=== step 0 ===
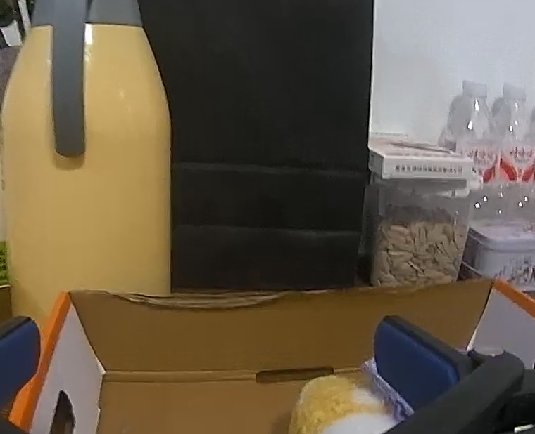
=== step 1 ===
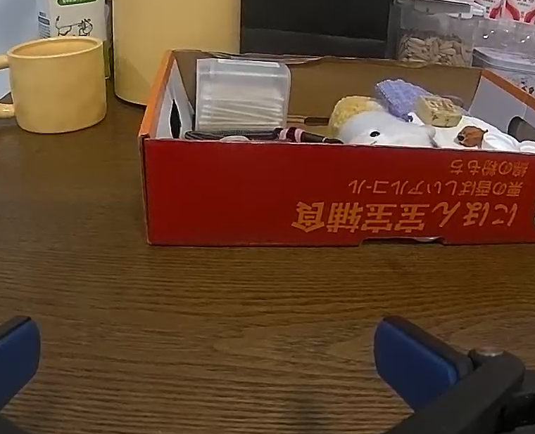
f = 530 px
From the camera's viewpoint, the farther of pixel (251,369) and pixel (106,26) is pixel (106,26).
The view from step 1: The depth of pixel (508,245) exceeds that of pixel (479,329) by 72mm.
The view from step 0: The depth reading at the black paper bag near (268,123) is 499mm.
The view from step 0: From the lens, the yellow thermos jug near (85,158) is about 343mm away.
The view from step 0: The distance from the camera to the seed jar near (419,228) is 521mm.
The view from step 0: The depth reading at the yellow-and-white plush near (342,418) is 242mm.
